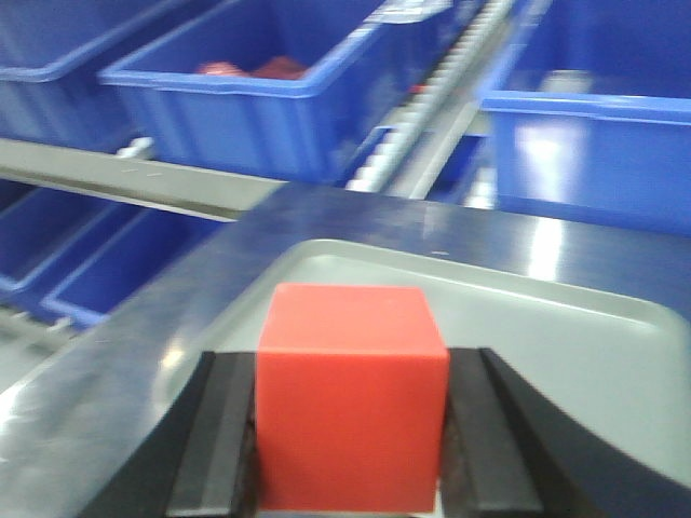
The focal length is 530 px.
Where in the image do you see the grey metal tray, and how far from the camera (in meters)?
(561,336), 0.423 meters

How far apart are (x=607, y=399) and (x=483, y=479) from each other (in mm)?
337

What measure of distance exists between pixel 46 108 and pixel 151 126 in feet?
0.850

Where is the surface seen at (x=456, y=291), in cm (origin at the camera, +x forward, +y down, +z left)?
(47.8, 4.7, -9.9)

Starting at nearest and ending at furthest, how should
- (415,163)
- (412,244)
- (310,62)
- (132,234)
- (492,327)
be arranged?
(492,327)
(412,244)
(415,163)
(310,62)
(132,234)

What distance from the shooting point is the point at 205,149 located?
77.4 cm

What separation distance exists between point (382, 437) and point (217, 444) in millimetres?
32

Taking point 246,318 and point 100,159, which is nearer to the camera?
point 246,318

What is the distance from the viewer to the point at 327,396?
96mm

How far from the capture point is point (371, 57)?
77.4cm

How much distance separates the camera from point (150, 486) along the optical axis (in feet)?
0.244

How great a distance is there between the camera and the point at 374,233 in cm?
56.8

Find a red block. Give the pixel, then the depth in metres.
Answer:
(351,394), 0.096 metres

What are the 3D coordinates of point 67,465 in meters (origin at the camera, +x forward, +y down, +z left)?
(0.385, 0.162, 0.198)

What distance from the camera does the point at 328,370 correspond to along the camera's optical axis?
94mm

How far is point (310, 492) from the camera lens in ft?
0.344

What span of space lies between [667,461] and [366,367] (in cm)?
35.6

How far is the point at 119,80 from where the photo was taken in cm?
78.1

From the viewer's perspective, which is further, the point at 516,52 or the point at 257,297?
the point at 516,52
